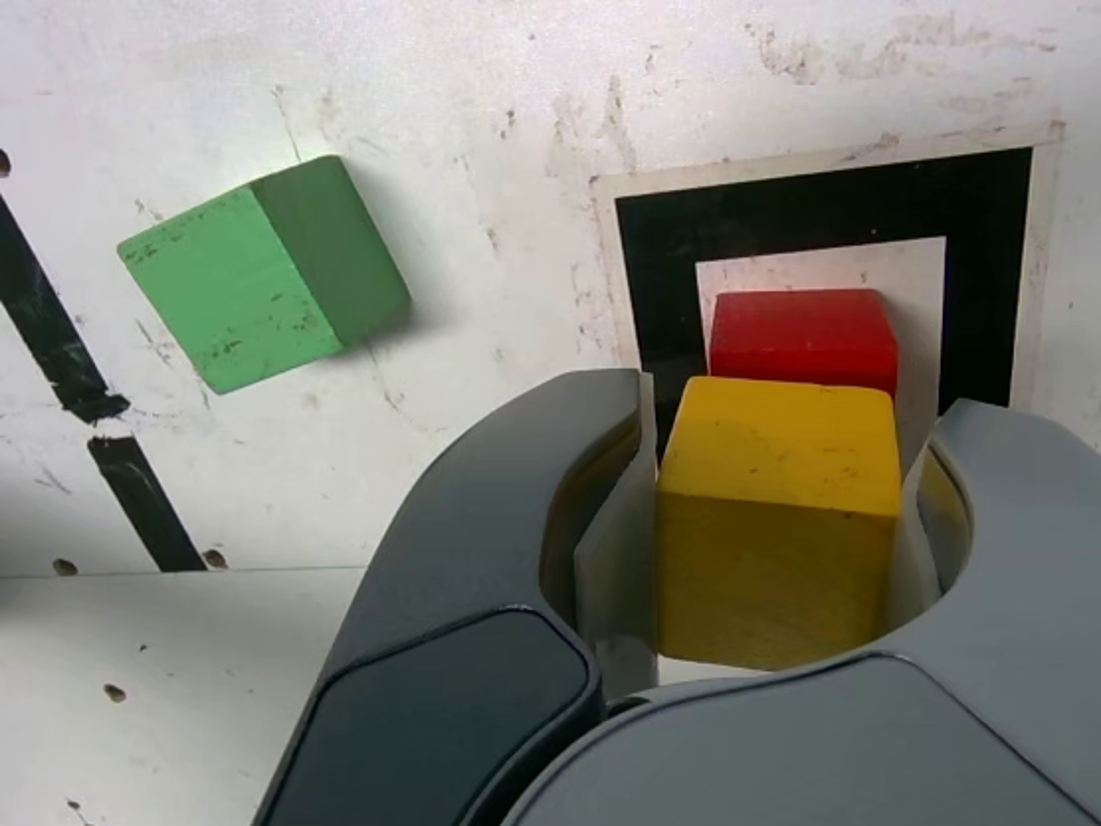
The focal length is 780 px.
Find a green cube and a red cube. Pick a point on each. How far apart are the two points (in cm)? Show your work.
Green cube: pixel (274, 276), depth ≈ 17.2 cm
Red cube: pixel (828, 337), depth ≈ 16.8 cm
Gap in the image plane ≈ 12.4 cm
Depth gap = 17.2 − 16.8 = 0.4 cm
Distance = √(gap in the image plane² + depth gap²) = √(12.4² + 0.4²) = 12.4 cm
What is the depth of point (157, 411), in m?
0.246
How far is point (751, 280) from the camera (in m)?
0.200
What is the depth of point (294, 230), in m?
0.173
